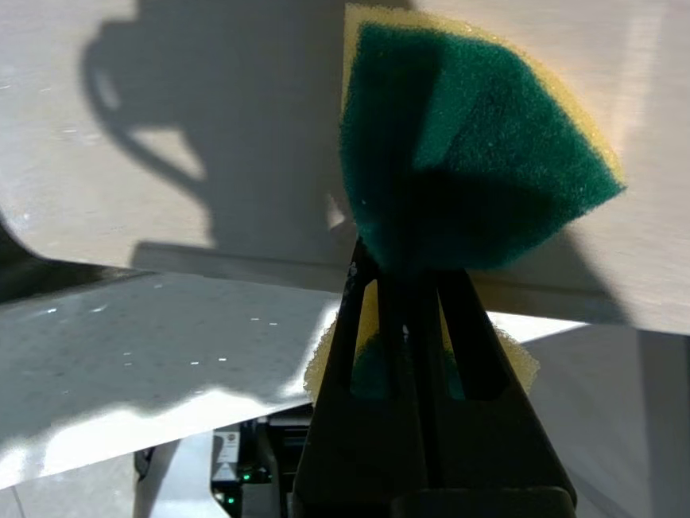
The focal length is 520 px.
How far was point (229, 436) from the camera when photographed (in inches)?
37.50

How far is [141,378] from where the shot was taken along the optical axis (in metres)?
0.29

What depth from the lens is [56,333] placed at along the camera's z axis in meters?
0.28

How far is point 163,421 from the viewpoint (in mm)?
301

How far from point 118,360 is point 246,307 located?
7.6 centimetres

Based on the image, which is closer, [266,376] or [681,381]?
[266,376]

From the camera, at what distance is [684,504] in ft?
1.57

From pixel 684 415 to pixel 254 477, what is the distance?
29.27 inches

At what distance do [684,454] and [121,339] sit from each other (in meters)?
0.50

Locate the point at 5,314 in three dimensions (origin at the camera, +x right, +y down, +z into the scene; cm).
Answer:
(-18.2, 3.0, 27.8)

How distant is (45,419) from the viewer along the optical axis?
288 millimetres

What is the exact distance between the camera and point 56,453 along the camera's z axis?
0.29 meters

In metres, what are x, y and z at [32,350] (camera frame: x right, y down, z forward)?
(-0.170, 0.050, 0.282)

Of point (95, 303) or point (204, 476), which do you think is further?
point (204, 476)

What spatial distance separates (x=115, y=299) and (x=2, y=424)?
0.299 feet

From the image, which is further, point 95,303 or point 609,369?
point 609,369

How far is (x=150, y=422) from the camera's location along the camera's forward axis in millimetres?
299
